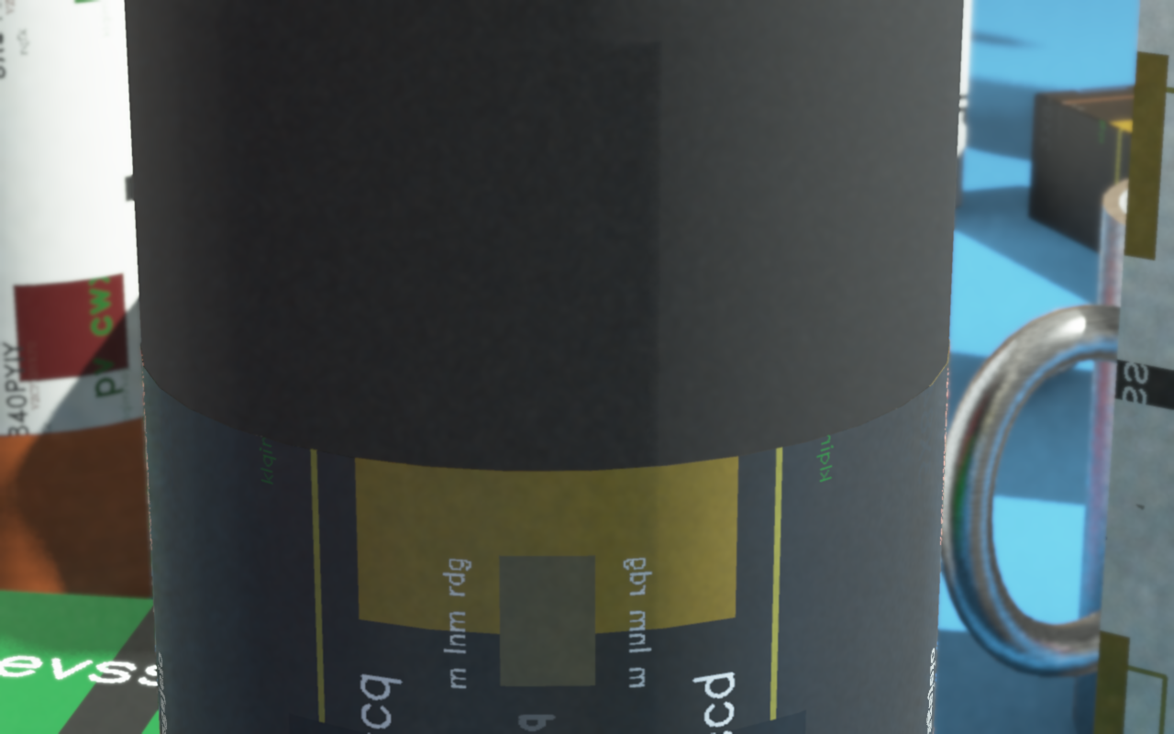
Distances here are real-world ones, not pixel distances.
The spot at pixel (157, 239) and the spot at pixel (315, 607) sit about 3.5 cm from each other.
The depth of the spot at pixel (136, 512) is 58.3 cm.
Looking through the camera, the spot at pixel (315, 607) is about 24.2 cm away.
